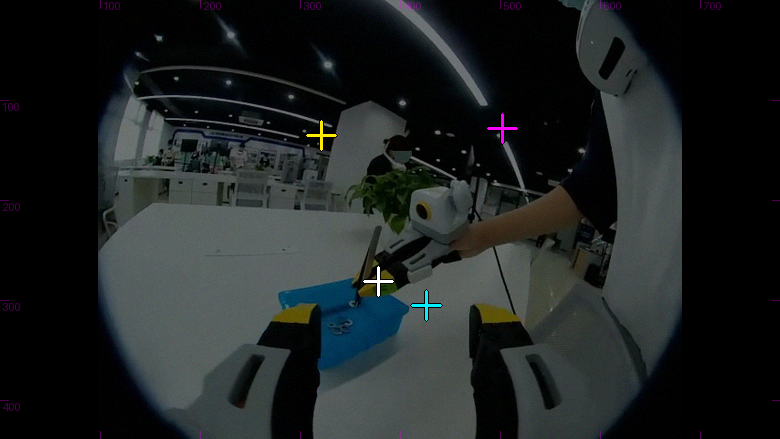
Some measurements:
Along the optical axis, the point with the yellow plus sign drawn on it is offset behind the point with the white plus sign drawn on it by 5.05 m.
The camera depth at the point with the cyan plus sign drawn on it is 0.39 m.
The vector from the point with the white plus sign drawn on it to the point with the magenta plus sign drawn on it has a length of 4.27 m.
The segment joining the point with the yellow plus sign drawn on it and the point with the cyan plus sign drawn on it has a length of 6.10 m.
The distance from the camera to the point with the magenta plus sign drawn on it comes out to 3.24 m.
